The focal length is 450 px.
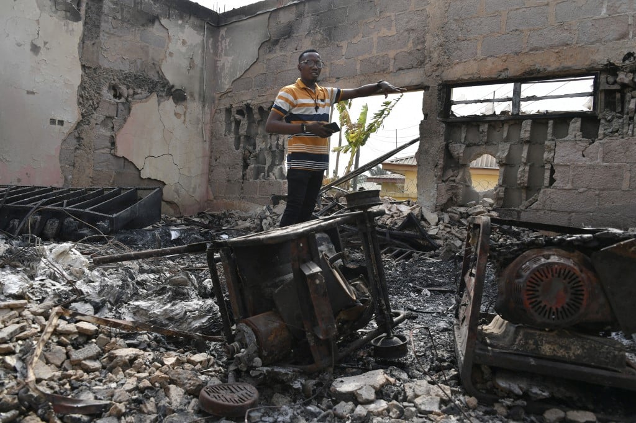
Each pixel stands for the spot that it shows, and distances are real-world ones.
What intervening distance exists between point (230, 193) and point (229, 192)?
0.03 metres

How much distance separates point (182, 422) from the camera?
192cm

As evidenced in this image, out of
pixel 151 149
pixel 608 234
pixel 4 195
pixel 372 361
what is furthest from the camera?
pixel 151 149

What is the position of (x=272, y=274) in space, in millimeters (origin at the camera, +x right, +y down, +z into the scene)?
(-253, 350, 2504)

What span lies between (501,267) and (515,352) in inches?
16.0

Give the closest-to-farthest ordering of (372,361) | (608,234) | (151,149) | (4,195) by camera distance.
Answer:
(608,234) → (372,361) → (4,195) → (151,149)

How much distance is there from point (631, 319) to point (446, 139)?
4568 millimetres

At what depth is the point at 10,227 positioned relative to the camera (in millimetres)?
5105

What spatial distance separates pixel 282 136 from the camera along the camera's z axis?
8.40 m

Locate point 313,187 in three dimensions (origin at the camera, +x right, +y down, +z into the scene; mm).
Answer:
(-33, -196, 3697)

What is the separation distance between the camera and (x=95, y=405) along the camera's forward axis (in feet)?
6.27

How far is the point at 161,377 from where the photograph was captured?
7.12ft

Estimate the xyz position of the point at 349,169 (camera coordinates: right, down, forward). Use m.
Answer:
(0.88, -1.18, 12.70)

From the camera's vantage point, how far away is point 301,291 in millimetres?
2188

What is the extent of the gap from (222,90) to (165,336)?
7.18 meters

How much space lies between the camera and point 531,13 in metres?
5.68

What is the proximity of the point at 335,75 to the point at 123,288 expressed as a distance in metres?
5.25

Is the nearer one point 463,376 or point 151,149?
point 463,376

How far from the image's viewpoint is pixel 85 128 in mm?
7547

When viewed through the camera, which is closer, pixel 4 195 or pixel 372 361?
pixel 372 361

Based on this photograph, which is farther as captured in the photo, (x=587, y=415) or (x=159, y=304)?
(x=159, y=304)

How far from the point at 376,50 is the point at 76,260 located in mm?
5238

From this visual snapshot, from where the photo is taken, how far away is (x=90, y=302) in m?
2.99
